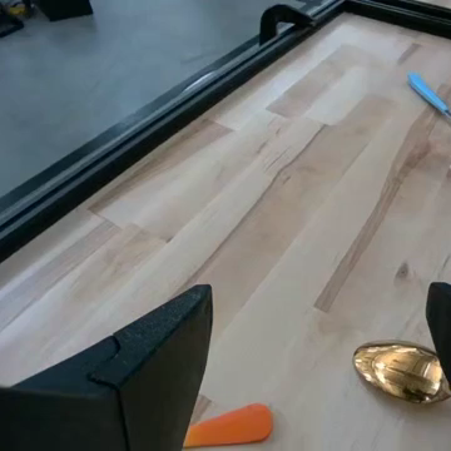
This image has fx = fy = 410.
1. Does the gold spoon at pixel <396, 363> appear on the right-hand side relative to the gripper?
yes
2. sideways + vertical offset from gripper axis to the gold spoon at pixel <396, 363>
right by 65 mm; down by 123 mm
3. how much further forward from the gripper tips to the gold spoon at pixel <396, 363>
130 mm
